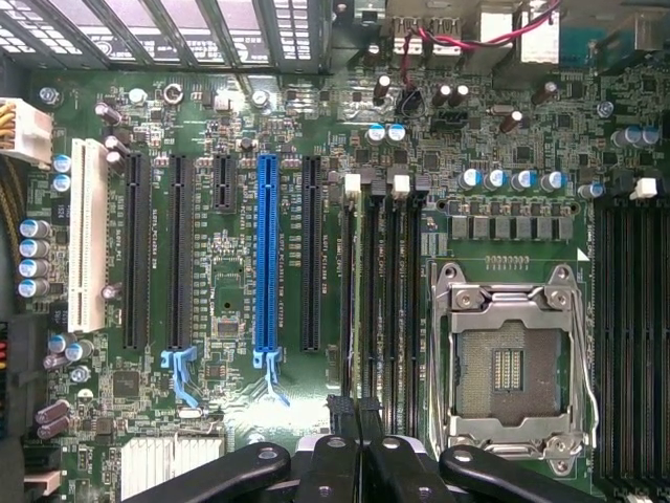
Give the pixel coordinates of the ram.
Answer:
(358, 283)

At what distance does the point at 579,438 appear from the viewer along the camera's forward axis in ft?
0.648

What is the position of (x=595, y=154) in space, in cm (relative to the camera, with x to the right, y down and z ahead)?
(13.1, -5.1, 20.5)

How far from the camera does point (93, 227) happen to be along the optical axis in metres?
0.186

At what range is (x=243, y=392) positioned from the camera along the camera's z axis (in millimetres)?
197

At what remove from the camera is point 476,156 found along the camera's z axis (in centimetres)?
20.3

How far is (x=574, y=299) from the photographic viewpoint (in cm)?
19.9

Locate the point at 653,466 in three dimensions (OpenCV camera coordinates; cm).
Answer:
(15.6, 10.2, 19.9)

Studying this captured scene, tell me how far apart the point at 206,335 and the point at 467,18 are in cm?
18.8

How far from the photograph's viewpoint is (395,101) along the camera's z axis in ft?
0.664

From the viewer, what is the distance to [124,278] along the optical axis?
190 mm

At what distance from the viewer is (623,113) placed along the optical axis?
20.6cm

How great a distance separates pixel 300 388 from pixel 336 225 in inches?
3.14

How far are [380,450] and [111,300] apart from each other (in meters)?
0.153

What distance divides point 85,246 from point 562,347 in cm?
22.9
